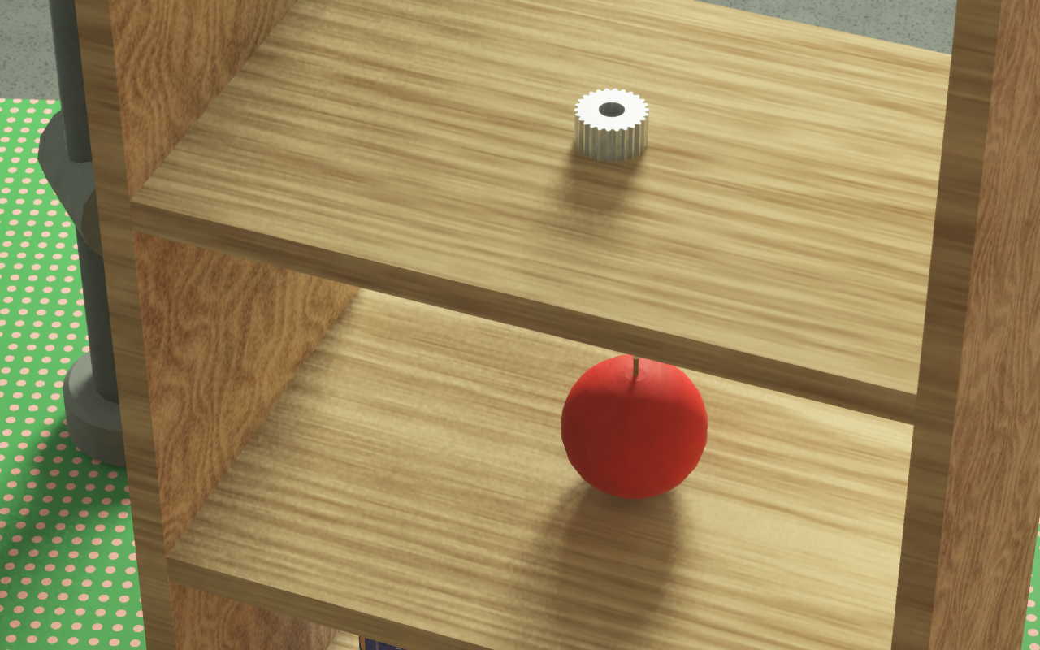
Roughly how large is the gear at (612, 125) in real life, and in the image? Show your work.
Actual size ≈ 3.1 cm
Edge pixels: (574, 125), (647, 125)
Apparent size = 647 - 574 = 73 px
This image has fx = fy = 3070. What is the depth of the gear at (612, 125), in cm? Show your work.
Depth = focal length * actual size / apparent size = 3070 * 3.1 / 73 = 130.4 cm
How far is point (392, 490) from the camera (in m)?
1.46
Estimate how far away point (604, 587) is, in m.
1.40
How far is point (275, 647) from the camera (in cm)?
158.6
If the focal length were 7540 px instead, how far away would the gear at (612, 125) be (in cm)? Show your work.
Depth = focal length * actual size / apparent size = 7540 * 3.1 / 73 = 320.2 cm
